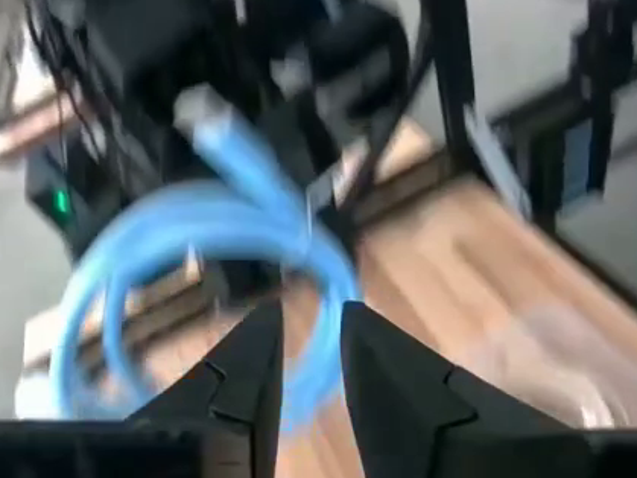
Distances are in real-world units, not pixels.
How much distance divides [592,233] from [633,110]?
0.645 meters

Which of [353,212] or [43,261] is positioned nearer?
[353,212]

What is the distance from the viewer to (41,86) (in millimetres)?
1682

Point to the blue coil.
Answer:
[224, 250]

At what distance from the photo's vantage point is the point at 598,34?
711mm

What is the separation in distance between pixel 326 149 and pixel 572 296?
0.459 m

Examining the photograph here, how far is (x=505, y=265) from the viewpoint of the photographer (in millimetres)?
643

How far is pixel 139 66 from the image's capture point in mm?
198

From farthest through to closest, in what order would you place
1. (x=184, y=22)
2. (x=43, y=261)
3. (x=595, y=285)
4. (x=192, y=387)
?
(x=43, y=261) > (x=595, y=285) > (x=184, y=22) > (x=192, y=387)

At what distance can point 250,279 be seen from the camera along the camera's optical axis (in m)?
0.711

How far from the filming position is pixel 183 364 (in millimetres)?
683

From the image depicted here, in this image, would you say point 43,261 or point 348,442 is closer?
point 348,442

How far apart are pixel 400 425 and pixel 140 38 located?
189mm

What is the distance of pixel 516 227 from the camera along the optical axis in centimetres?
67.7

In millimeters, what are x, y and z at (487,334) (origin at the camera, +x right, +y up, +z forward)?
(193, -110, 588)

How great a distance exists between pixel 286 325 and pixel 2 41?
245.12 inches

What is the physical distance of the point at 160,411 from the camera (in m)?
0.060

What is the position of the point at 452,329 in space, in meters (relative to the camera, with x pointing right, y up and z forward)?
(0.158, -0.109, 0.605)
